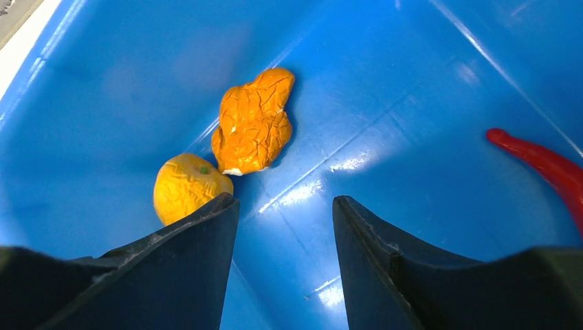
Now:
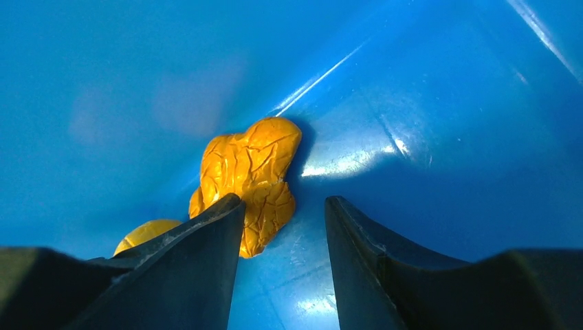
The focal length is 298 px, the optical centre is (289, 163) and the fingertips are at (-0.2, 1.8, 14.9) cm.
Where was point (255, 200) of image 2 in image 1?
[264, 125]
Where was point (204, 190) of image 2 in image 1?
[223, 126]
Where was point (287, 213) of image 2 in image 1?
[287, 133]
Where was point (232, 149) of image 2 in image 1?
[245, 92]
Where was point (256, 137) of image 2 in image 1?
[263, 81]
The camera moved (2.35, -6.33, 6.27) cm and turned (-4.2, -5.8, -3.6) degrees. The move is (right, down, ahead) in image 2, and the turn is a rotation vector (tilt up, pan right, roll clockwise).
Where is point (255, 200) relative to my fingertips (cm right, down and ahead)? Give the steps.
In image 1: (264, 125)
Lens distortion: small
Without the rotation = (264, 125) rotated by (4.2, 5.8, 3.6) degrees = (297, 102)
Shift in y = 102 - 200 = -98 px
Pixels from centre = 102 - 163 = -61 px
Depth = (focal length · move down - pixels from centre · move ahead) / shift = (298 · (-6.33) - (-61) · 6.27) / (-98) = (-1886.34 - (-382.47)) / (-98) = -1503.87 / (-98) = 15.3 cm
Right of the camera = (x - centre x) · depth / focal length = (255 - 289) · 15.3 / 298 = -1.7 cm
Down from the camera = (y - centre y) · depth / focal length = (200 - 163) · 15.3 / 298 = 1.9 cm
From the fingertips = (right, down, depth) - fingertips = (-1.7, 1.9, 15.3) - (-0.2, 1.8, 14.9) = (-1.5, 0.1, 0.4) cm
Between the fingers? yes
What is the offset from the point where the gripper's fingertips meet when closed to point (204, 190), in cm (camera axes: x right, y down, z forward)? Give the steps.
In image 1: (223, 126)
Lens distortion: small
Without the rotation = (223, 126) rotated by (4.2, 5.8, 3.6) degrees = (257, 101)
Shift in y = 101 - 190 = -89 px
Pixels from centre = 101 - 163 = -62 px
Depth = (focal length · move down - pixels from centre · move ahead) / shift = (298 · (-6.33) - (-62) · 6.27) / (-89) = (-1886.34 - (-388.74)) / (-89) = -1497.6 / (-89) = 16.8 cm
Right of the camera = (x - centre x) · depth / focal length = (204 - 289) · 16.8 / 298 = -4.8 cm
Down from the camera = (y - centre y) · depth / focal length = (190 - 163) · 16.8 / 298 = 1.5 cm
From the fingertips = (right, down, depth) - fingertips = (-4.8, 1.5, 16.8) - (-0.2, 1.8, 14.9) = (-4.6, -0.3, 1.9) cm
Between the fingers? maybe
